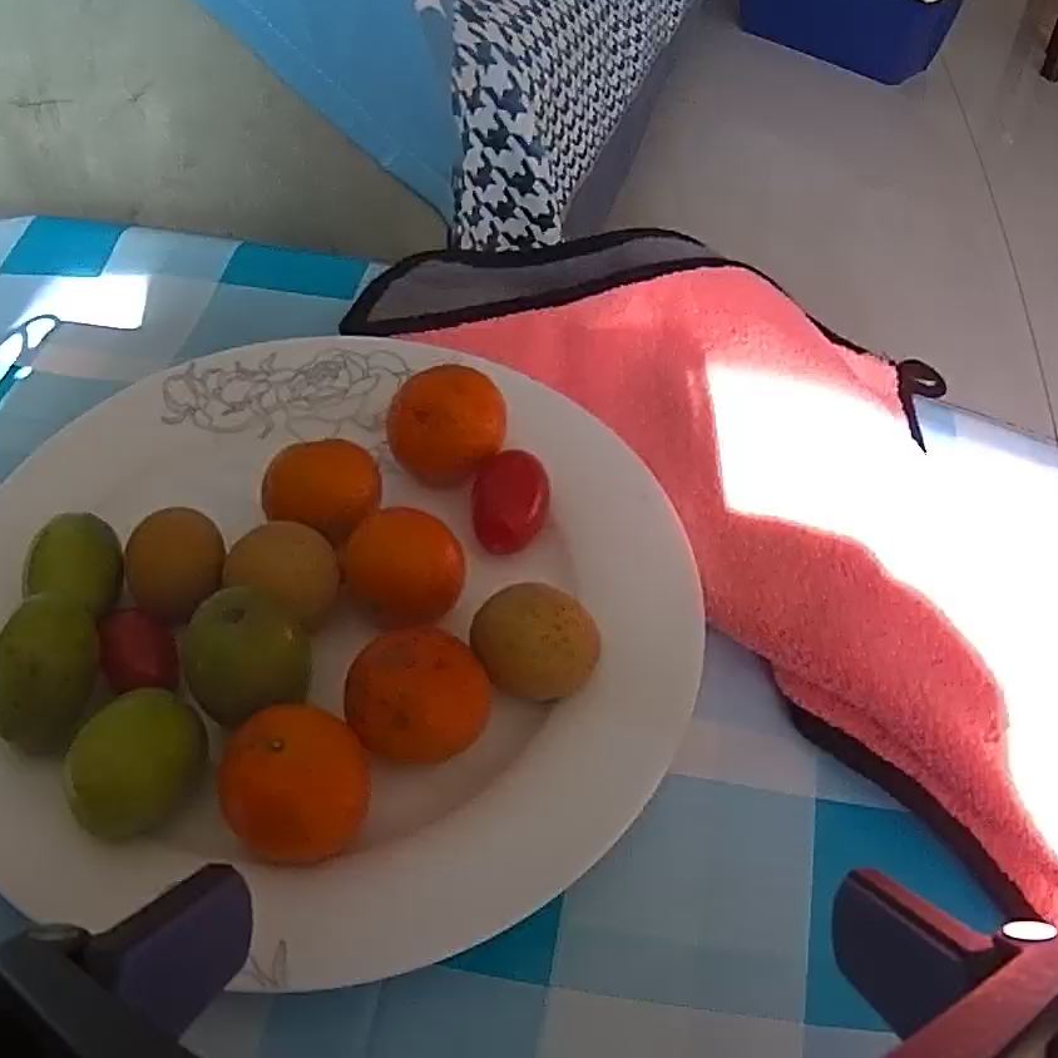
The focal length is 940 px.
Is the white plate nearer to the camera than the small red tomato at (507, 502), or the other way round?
white plate
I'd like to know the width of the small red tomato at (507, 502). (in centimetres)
2.0
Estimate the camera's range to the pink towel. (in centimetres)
21.1
